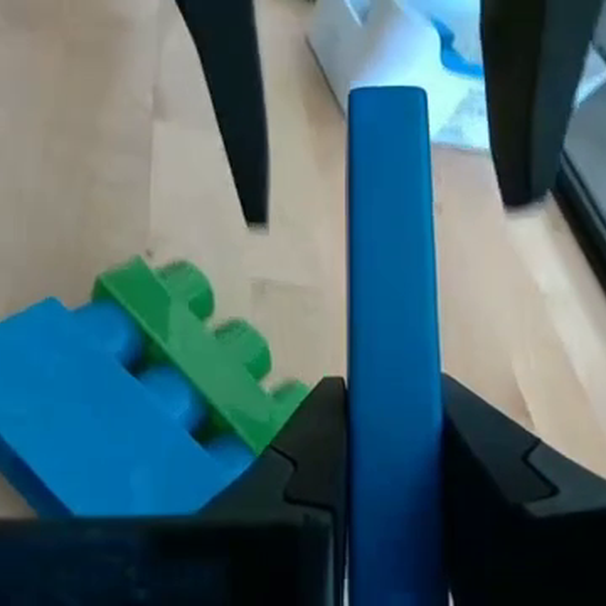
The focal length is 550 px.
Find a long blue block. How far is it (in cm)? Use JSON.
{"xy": [396, 384], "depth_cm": 8.6}
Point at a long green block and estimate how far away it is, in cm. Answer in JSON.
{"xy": [219, 359], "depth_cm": 18.3}
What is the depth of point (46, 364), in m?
0.157
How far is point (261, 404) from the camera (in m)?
0.180
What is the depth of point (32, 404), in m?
0.149
